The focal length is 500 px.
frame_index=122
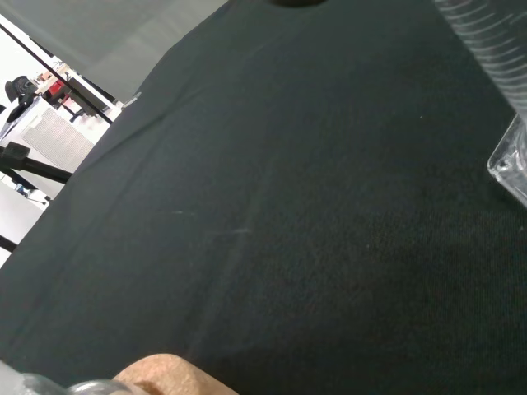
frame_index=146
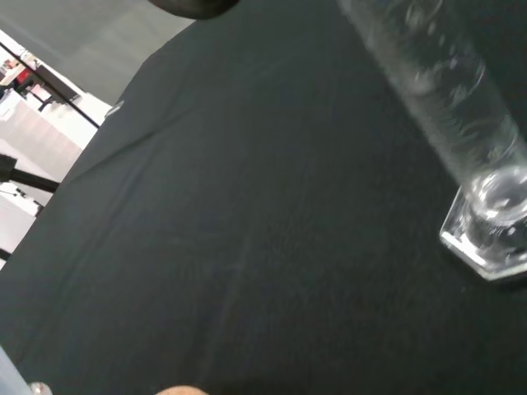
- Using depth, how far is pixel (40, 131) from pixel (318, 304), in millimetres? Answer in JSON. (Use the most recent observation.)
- {"result_mm": 2515}
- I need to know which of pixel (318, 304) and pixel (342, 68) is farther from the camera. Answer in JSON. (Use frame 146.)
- {"result": "pixel (342, 68)"}
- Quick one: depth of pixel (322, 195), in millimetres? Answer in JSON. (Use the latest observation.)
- {"result_mm": 305}
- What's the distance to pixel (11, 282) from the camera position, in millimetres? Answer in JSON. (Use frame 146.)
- {"result_mm": 612}
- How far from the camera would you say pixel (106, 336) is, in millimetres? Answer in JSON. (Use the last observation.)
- {"result_mm": 373}
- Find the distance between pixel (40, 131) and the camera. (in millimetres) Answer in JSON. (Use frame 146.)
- {"result_mm": 2470}
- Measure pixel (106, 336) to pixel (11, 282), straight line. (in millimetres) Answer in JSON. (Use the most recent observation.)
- {"result_mm": 305}
